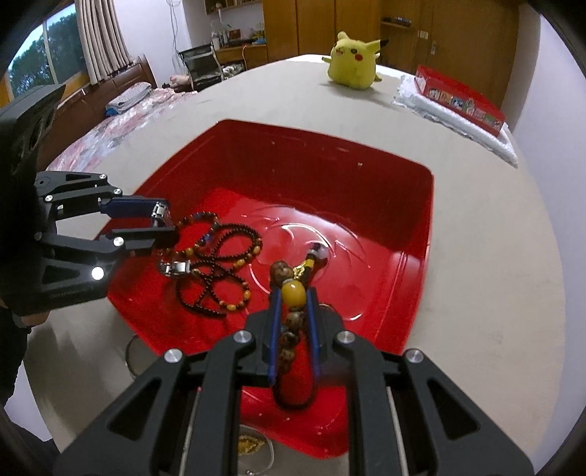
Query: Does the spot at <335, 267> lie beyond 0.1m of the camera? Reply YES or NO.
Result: YES
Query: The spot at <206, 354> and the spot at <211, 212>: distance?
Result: 0.187m
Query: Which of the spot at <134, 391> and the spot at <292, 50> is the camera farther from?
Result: the spot at <292, 50>
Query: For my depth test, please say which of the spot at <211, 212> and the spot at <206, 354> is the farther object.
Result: the spot at <211, 212>
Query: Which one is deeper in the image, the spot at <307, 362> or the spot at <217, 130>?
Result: the spot at <217, 130>
